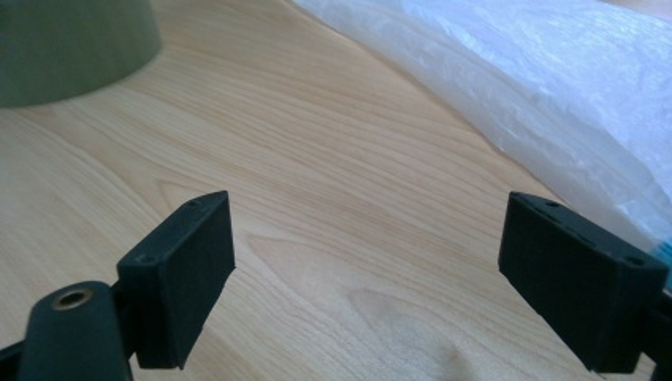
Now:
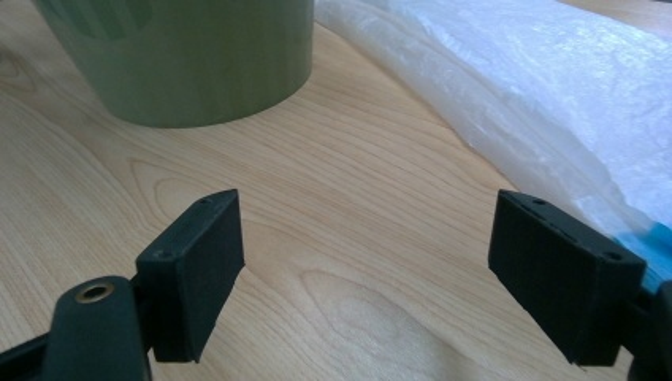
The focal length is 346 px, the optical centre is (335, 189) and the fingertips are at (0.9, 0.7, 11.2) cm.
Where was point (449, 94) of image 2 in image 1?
[475, 98]
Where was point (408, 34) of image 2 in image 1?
[425, 35]
